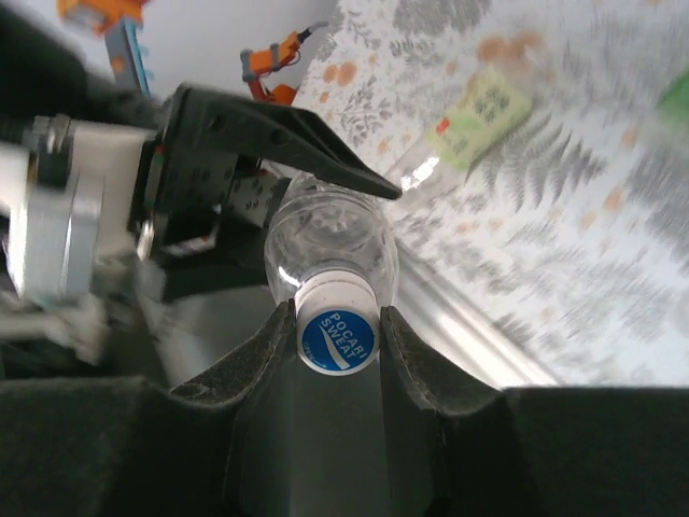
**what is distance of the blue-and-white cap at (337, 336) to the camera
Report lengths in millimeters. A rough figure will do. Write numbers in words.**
One hundred thirty-seven millimetres.

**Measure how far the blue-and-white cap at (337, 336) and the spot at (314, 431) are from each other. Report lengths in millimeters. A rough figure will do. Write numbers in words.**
Five hundred forty-two millimetres.

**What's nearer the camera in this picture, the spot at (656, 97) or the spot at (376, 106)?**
The spot at (656, 97).

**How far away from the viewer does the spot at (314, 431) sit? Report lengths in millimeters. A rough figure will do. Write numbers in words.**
Six hundred twenty-five millimetres.

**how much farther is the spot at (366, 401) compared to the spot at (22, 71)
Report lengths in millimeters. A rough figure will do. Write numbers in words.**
Three hundred seventy-eight millimetres.

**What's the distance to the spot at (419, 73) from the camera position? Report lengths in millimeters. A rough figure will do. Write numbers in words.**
Five hundred fifty-seven millimetres.

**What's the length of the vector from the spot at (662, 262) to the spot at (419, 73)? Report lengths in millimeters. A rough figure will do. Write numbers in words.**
Three hundred sixty-three millimetres.

